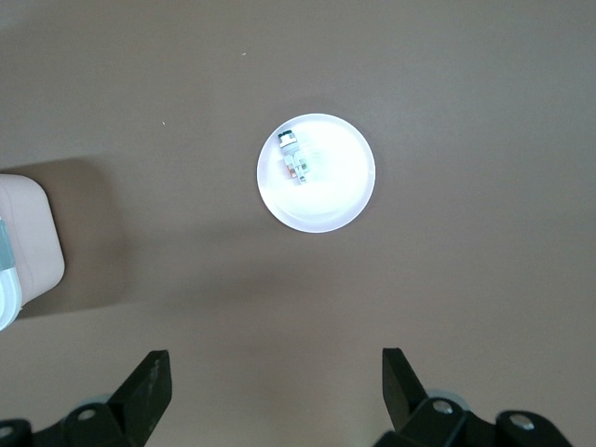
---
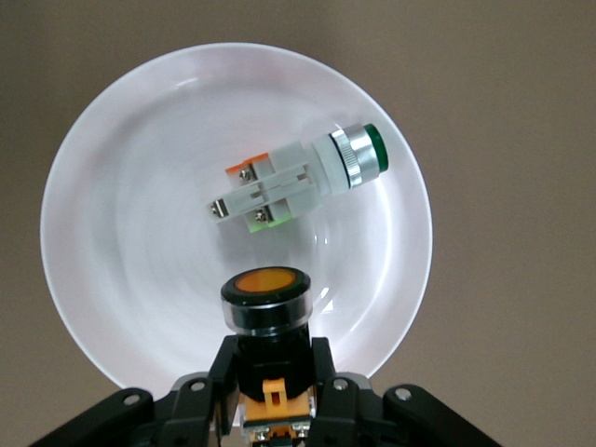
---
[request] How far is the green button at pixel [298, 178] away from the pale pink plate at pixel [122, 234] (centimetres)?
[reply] About 9.9cm.
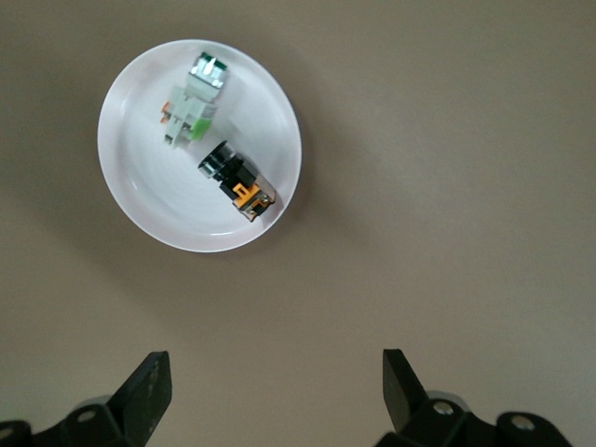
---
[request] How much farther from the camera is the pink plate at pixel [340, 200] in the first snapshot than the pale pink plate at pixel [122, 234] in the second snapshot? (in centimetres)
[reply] 39.8cm.
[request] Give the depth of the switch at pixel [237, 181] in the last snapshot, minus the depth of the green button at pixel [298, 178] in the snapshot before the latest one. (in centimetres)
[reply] 15.1cm.
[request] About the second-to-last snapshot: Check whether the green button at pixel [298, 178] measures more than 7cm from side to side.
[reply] No.
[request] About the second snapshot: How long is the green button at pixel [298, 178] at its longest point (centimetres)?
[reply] About 8.0cm.
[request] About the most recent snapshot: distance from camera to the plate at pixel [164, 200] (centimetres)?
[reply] About 34.7cm.
